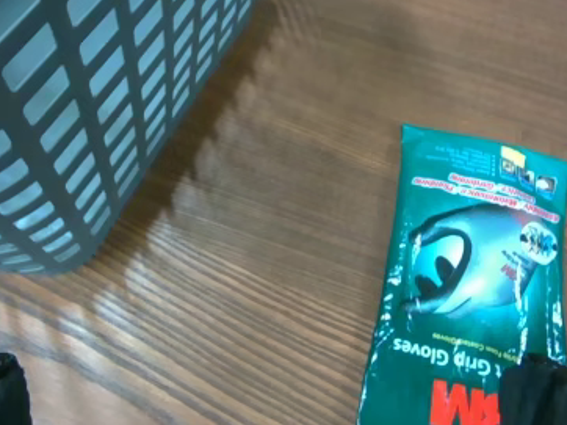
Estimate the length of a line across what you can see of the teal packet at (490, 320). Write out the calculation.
Physical size ~ 12.9 cm
Edges: (382, 303), (564, 332)
Size in the image = sqrt((564 - 382)**2 + (332 - 303)**2) = 184 px
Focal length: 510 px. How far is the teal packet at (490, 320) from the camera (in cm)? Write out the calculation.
Depth = focal length * physical size / size in the image = 510 * 12.9 / 184 = 35.8 cm
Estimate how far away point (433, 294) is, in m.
0.358
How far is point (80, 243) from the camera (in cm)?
31.6
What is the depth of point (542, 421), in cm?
8.7
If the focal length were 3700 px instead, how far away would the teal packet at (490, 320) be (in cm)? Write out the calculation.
Depth = focal length * physical size / size in the image = 3700 * 12.9 / 184 = 259.4 cm
